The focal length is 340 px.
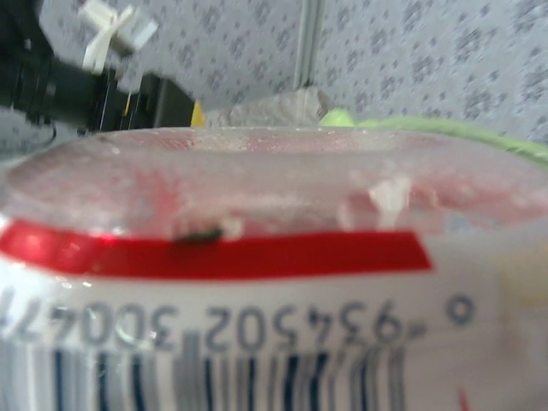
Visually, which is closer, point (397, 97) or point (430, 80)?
point (430, 80)

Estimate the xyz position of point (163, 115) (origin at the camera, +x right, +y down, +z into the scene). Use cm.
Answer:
(-9.7, -8.0, 29.2)

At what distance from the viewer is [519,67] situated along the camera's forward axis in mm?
436

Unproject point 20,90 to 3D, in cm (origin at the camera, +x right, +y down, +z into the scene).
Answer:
(-20.1, -9.1, 26.2)

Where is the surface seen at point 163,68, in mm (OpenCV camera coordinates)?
(-231, -284, 684)

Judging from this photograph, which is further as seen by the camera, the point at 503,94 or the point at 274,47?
the point at 274,47

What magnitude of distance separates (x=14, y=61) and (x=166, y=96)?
0.363 feet

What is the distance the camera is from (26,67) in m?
0.256

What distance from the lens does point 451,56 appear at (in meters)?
0.512

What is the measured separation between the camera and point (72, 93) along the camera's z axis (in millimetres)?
278

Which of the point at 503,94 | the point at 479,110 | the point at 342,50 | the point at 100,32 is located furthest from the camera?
the point at 342,50

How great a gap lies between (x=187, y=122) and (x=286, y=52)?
0.578 meters

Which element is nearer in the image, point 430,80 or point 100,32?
point 100,32

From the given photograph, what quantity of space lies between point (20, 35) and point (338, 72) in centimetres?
64.0

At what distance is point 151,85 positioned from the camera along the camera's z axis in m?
0.287

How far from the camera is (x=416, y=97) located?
1.949 ft

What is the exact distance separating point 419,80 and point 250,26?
0.371 m

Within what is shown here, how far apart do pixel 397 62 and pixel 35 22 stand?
0.554m

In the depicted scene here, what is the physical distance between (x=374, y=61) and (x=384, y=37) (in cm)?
4.9

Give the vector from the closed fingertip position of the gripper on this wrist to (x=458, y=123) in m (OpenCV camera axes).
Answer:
(0.288, -0.165, 0.430)

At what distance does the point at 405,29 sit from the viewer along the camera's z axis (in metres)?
0.569

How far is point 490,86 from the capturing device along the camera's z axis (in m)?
0.475

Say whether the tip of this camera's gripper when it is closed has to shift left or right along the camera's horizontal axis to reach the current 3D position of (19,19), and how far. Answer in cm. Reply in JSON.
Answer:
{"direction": "left", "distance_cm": 18.1}

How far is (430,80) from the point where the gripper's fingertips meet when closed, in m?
0.588

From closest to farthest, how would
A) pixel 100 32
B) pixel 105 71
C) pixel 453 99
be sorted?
pixel 105 71 < pixel 100 32 < pixel 453 99

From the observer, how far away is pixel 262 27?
728 millimetres
